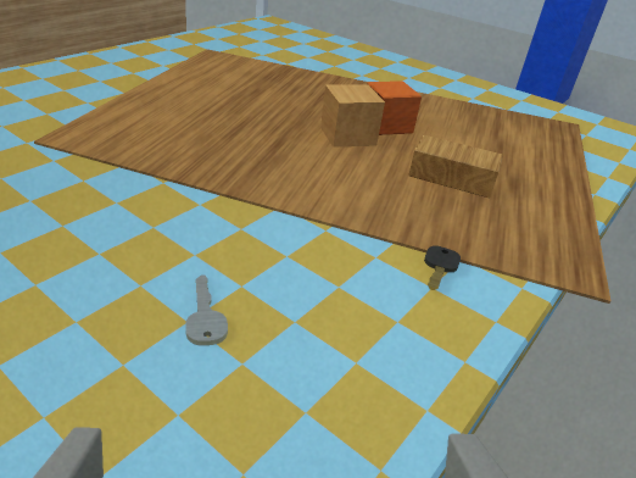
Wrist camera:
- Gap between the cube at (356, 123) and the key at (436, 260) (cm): 13.8
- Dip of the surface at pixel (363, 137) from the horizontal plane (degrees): 90
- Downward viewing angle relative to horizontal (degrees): 36
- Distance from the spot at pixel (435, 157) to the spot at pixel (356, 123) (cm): 7.2
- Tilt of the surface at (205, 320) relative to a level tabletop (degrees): 0
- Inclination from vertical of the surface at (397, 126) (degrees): 0
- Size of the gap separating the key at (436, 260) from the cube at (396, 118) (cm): 15.8
